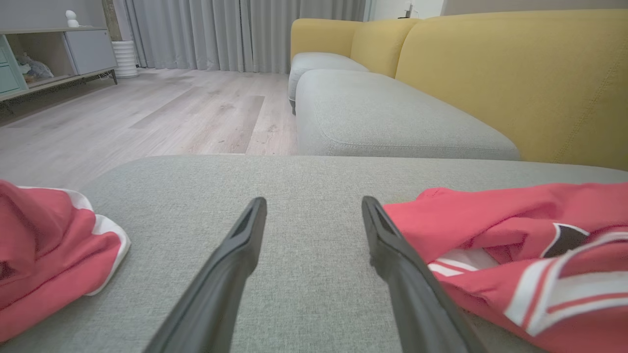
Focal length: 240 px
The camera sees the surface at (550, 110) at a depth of 59.0 cm.
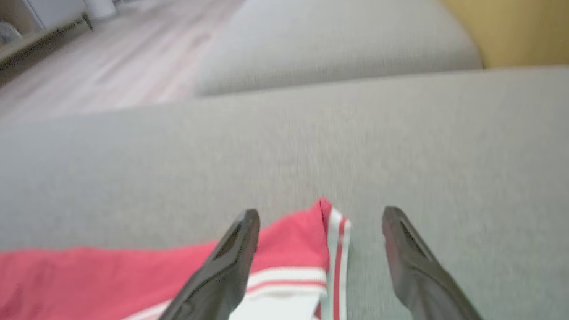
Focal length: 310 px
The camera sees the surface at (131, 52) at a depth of 209.9 cm.
